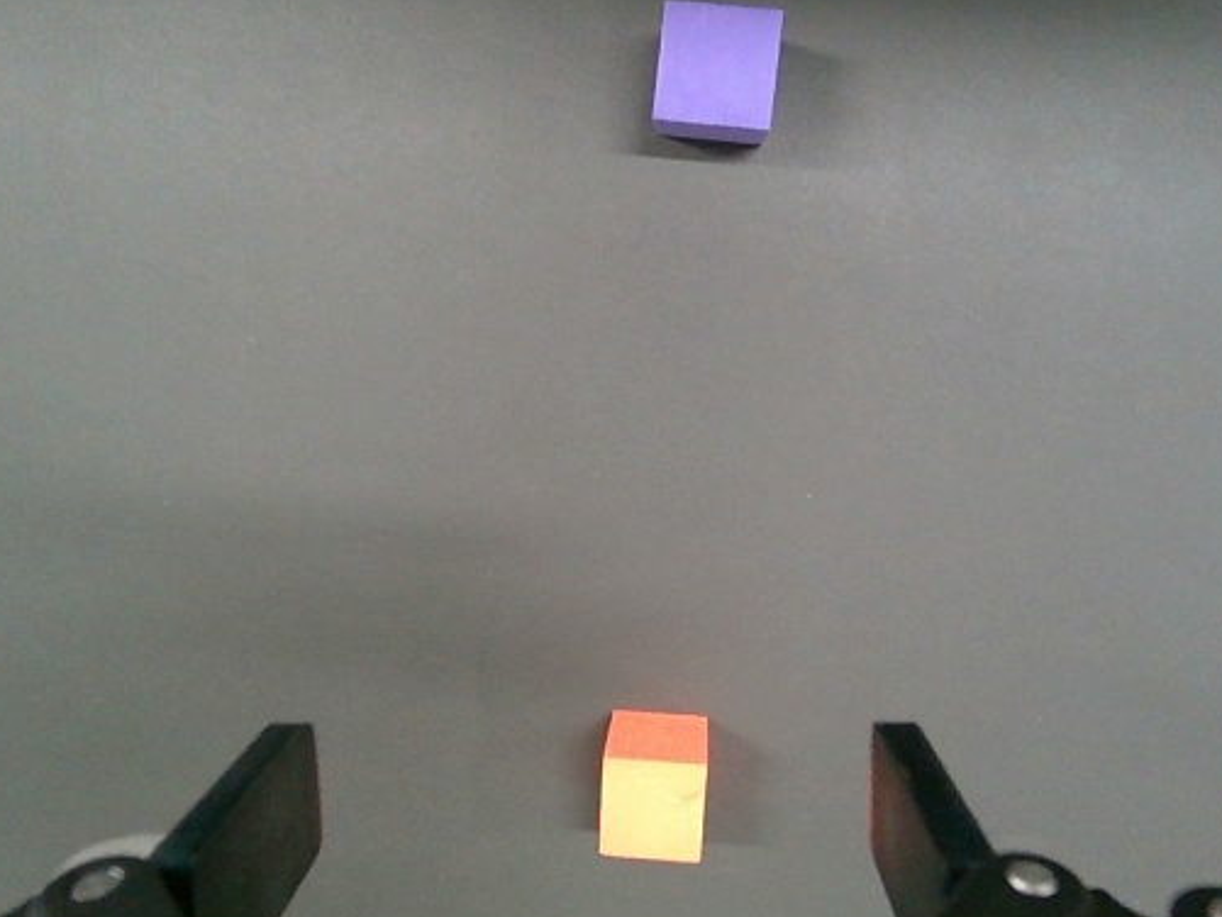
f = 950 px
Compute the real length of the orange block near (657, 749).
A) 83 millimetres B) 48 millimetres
A) 83 millimetres

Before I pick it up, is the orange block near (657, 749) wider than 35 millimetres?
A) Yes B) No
A) Yes

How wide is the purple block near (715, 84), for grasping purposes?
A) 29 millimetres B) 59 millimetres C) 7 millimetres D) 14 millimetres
B) 59 millimetres

